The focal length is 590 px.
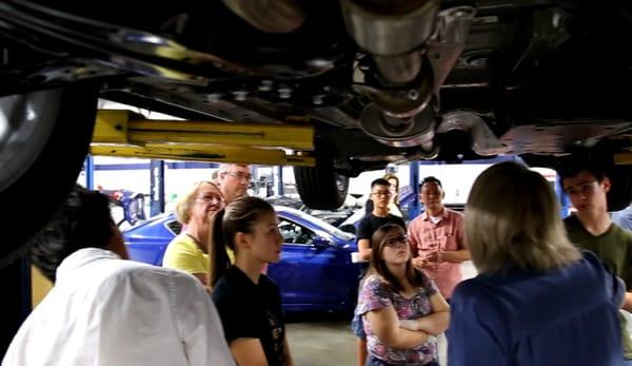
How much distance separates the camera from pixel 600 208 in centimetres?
208

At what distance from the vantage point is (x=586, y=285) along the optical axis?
124 cm

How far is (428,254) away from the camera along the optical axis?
11.3ft

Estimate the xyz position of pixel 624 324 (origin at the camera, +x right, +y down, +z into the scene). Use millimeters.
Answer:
(948, 434, 1806)

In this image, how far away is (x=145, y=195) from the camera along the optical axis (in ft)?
37.7

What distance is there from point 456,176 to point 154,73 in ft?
31.5

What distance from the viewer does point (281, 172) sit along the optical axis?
1171 centimetres

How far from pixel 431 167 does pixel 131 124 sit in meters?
9.35

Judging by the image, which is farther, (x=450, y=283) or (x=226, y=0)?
(x=450, y=283)

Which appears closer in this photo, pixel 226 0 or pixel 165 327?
pixel 226 0

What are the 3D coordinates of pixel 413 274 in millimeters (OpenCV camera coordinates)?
(427, 402, 2574)

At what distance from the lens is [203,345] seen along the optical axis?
122cm

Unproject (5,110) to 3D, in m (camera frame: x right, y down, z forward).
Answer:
(-0.61, -0.14, 1.15)

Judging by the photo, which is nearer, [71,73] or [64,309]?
[71,73]

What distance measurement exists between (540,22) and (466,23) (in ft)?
0.73

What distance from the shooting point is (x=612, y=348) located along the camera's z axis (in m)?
1.26

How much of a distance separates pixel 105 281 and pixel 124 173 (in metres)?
13.2

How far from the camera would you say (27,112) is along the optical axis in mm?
1146

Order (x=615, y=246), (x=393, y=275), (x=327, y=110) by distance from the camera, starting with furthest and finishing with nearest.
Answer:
1. (x=393, y=275)
2. (x=615, y=246)
3. (x=327, y=110)

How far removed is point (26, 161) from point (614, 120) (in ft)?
4.41

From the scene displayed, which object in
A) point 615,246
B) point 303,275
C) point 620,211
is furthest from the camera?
point 303,275

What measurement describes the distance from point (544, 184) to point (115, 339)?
97 centimetres

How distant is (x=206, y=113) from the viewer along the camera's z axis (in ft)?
5.70
